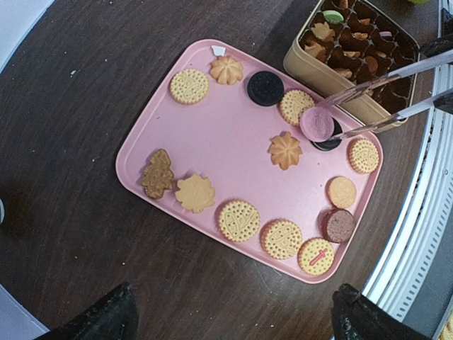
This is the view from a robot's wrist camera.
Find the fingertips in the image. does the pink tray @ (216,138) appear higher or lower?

The pink tray @ (216,138) is higher in the image.

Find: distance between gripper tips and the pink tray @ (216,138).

Estimated at 0.213 m.

